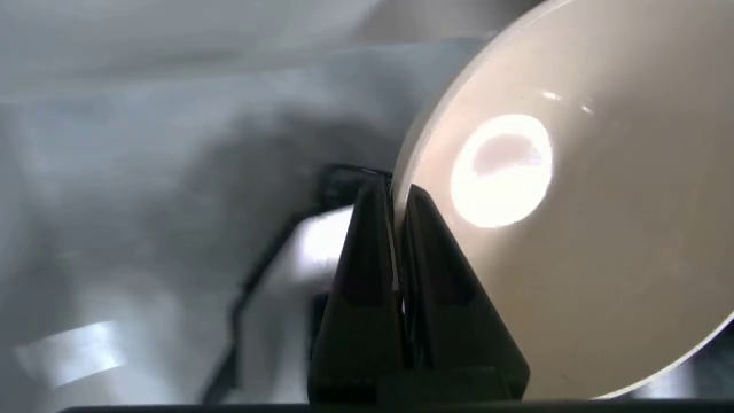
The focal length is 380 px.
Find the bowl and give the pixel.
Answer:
[574, 207]

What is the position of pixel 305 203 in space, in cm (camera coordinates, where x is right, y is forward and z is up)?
(-11.0, 67.3, 1.6)

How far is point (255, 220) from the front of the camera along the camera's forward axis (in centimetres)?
65.0

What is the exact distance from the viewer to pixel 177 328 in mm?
649

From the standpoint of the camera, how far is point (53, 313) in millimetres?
531

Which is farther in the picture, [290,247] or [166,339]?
[166,339]

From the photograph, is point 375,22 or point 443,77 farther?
point 443,77

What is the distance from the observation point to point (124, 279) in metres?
0.60

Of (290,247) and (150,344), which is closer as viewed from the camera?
(290,247)

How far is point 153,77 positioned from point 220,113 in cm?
10.4

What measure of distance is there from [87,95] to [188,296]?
34.6 centimetres

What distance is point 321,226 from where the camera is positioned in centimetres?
44.9

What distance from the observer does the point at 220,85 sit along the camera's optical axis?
586 mm

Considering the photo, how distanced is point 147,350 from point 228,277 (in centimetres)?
18.7

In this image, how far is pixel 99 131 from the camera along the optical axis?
1.795ft

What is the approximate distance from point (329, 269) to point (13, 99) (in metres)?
0.50

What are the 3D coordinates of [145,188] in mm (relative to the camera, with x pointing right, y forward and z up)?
(-348, 582, 37)

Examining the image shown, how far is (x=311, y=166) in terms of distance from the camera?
660 mm
